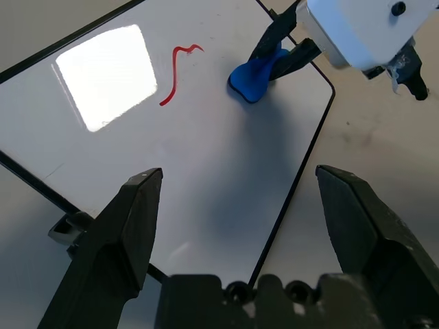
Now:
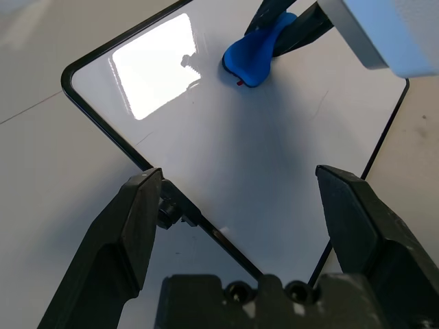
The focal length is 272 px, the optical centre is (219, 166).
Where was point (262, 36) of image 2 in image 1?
moved
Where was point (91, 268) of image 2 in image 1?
on the gripper
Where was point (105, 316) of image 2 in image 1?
on the gripper
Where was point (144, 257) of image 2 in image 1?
on the gripper
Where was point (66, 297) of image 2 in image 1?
on the gripper
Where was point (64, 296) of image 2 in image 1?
on the gripper
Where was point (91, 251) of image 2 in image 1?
on the gripper
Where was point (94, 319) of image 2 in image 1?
on the gripper
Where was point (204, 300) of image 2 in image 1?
on the gripper
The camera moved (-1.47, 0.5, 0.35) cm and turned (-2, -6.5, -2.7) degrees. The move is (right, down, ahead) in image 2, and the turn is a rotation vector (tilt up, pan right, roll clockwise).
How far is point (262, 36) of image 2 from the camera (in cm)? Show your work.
In image 1: it moved, so can't triangulate
Depth by eye: about 19.4 cm
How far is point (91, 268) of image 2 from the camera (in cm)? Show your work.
In image 1: it moves with the camera, so can't triangulate
Depth by eye: about 6.8 cm
